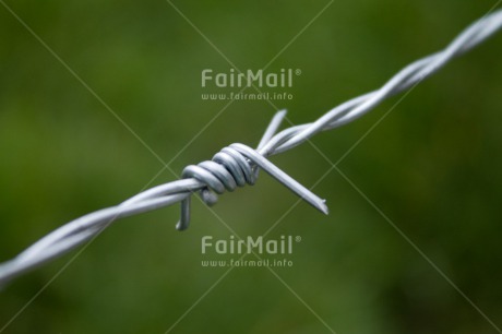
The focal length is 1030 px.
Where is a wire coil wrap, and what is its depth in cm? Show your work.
Position in the image: (237, 176)
Opposite edges: (183, 178), (323, 200)
Span in pixels = sqrt((323 - 183)^2 + (200 - 178)^2) = 142 px
Real span ≈ 3.0 cm
Depth = focal length * real span / span in pixels = 1030 * 3.0 / 142 = 21.8 cm
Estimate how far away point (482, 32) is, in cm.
24.3
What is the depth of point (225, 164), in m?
0.220
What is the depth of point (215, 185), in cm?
21.8
